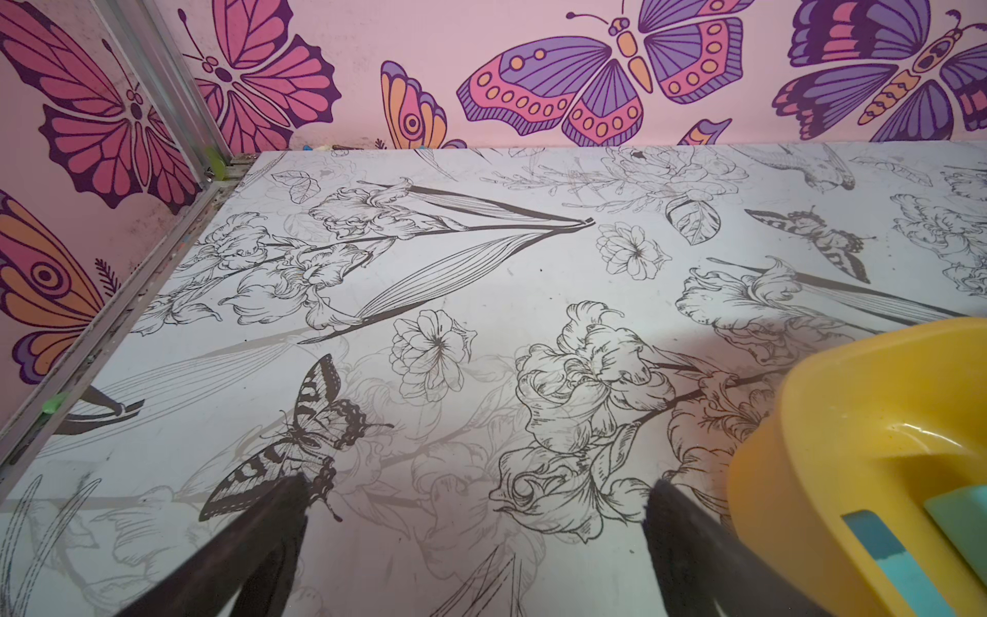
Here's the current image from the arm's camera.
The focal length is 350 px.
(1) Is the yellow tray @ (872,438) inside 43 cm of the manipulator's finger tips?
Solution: Yes
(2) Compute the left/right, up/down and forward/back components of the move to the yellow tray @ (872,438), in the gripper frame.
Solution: Right by 20.3 cm, then down by 5.2 cm, then forward by 6.8 cm
